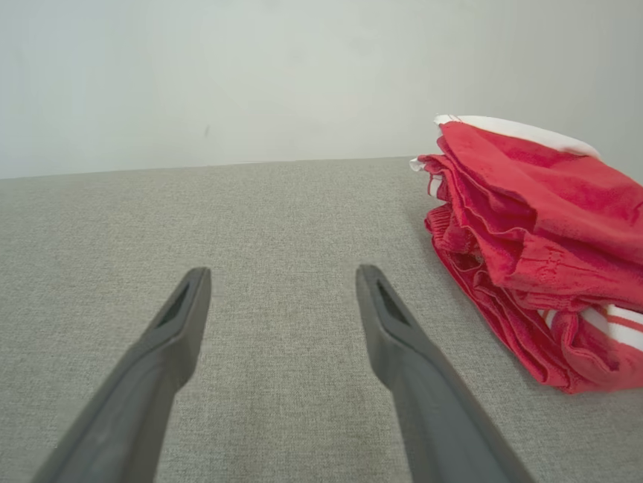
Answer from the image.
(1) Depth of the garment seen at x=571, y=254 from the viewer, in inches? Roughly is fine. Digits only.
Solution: 7
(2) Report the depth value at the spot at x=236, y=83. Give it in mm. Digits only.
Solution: 577
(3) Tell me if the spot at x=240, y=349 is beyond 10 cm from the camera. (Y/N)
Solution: Y.
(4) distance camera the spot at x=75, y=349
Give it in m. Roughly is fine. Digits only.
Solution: 0.20
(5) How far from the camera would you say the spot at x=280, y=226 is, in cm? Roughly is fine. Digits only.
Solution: 31
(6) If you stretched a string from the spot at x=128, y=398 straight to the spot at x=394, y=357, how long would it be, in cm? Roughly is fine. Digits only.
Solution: 6
